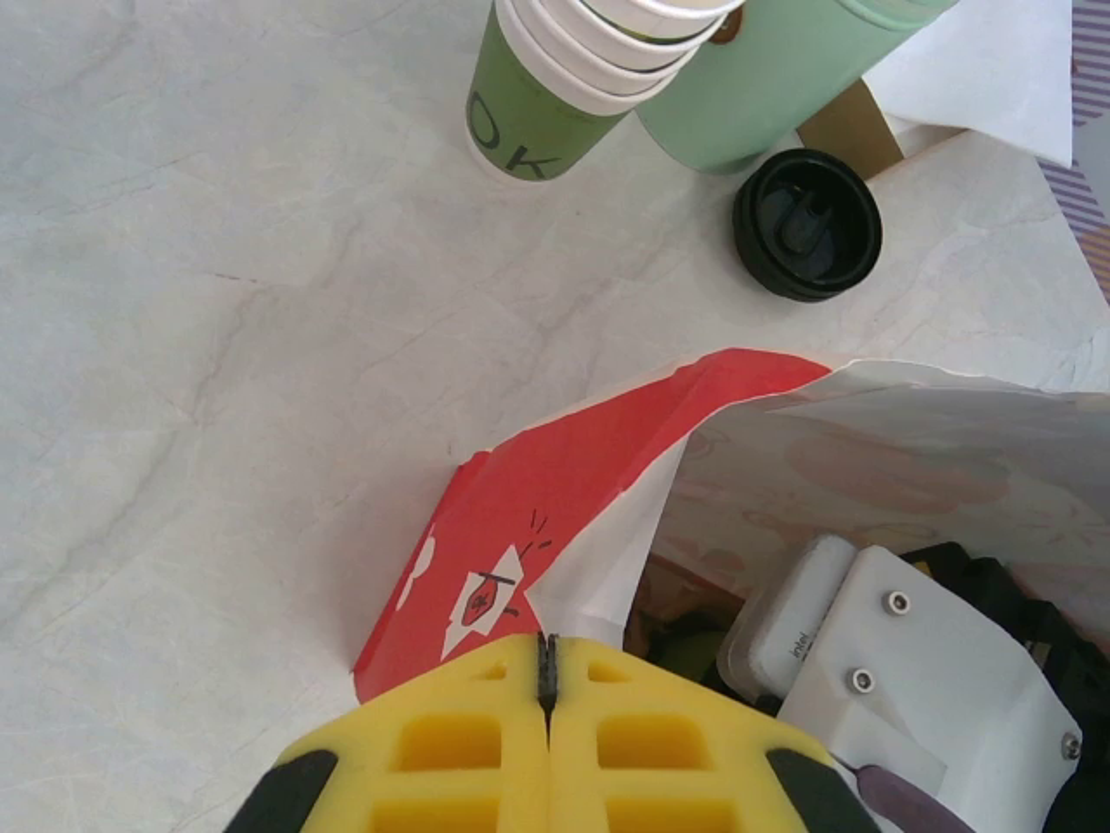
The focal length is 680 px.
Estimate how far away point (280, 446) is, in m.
0.309
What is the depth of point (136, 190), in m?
0.303
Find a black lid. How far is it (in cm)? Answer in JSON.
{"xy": [807, 226], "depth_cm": 41.6}
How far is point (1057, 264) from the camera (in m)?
0.532
